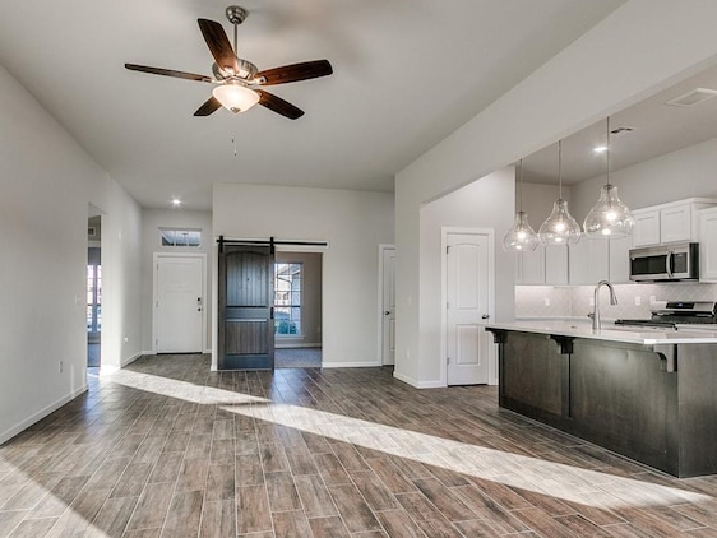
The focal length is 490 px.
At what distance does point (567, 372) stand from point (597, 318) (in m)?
0.55

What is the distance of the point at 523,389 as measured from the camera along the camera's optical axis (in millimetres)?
4696

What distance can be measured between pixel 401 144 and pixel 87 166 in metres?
3.92

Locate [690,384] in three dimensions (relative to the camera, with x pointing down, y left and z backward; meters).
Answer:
(0.76, -2.19, -3.15)

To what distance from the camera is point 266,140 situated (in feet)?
18.5

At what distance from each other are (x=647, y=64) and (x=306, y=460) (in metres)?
3.29

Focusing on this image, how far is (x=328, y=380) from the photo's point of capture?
6786mm

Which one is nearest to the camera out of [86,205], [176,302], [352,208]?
[86,205]

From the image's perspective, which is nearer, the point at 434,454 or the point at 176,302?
the point at 434,454

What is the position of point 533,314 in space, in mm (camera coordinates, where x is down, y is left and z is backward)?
(705, -2725, -7510)

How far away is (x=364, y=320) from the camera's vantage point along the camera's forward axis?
813 cm

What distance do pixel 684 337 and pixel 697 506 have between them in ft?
3.47

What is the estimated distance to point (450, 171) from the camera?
17.4 ft

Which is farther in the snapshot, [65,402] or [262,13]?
[65,402]

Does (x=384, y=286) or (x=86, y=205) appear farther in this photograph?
(x=384, y=286)

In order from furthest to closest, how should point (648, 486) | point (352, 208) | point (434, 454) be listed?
point (352, 208), point (434, 454), point (648, 486)

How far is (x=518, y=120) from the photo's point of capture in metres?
4.05

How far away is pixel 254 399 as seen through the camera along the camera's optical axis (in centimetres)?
550

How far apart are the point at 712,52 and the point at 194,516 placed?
139 inches

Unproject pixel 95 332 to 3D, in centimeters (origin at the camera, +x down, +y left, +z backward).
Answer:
(152, 632, -1185)

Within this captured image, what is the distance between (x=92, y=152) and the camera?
6187 mm

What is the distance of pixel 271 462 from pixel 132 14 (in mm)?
3095

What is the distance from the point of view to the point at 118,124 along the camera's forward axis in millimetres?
5157
